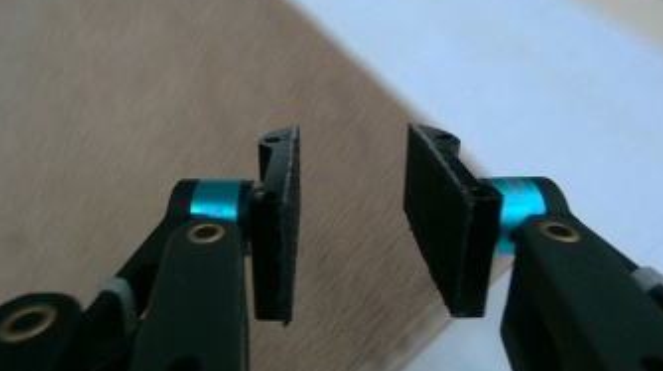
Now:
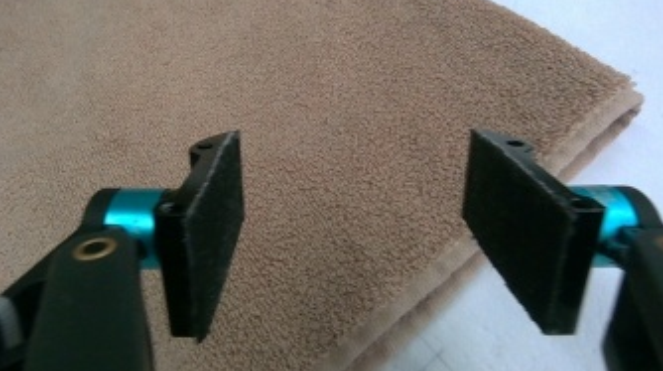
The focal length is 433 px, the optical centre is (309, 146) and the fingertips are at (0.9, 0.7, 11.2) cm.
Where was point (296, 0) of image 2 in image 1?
[225, 84]
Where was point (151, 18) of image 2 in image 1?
[74, 84]
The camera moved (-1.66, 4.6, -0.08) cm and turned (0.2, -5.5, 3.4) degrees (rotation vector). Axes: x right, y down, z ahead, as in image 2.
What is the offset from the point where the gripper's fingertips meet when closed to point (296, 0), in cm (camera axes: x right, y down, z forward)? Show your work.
Match in image 1: (225, 84)
Lens distortion: small
Without the rotation = (225, 84) rotated by (-0.2, 5.5, -3.4) degrees = (264, 90)
Disparity in y = 90 - 0 = 90 px
Pixels from centre = 90 - 146 = -56 px
Depth = (focal length * move down - pixels from centre * move ahead) / disparity = (433 * 4.6 - (-56) * (-0.08)) / 90 = (1991.8 - 4.48) / 90 = 1987.32 / 90 = 22.1 cm
Right of the camera = (x - centre x) * depth / focal length = (296 - 309) * 22.1 / 433 = -0.7 cm
Down from the camera = (y - centre y) * depth / focal length = (0 - 146) * 22.1 / 433 = -7.5 cm
Offset = (right, down, depth) - fingertips = (-0.7, -7.5, 22.1) - (0.9, 0.7, 11.2) = (-1.6, -8.2, 10.9) cm
Between the fingers? no
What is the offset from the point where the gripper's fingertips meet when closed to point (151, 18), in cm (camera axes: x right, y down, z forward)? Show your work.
Match in image 1: (74, 84)
Lens distortion: small
Without the rotation = (74, 84) rotated by (-0.2, 5.5, -3.4) degrees = (122, 101)
Disparity in y = 101 - 18 = 83 px
Pixels from centre = 101 - 146 = -45 px
Depth = (focal length * move down - pixels from centre * move ahead) / disparity = (433 * 4.6 - (-45) * (-0.08)) / 83 = (1991.8 - 3.6) / 83 = 1988.2 / 83 = 24.0 cm
Right of the camera = (x - centre x) * depth / focal length = (151 - 309) * 24.0 / 433 = -8.8 cm
Down from the camera = (y - centre y) * depth / focal length = (18 - 146) * 24.0 / 433 = -7.1 cm
Offset = (right, down, depth) - fingertips = (-8.8, -7.1, 24.0) - (0.9, 0.7, 11.2) = (-9.7, -7.8, 12.8) cm
Between the fingers? no
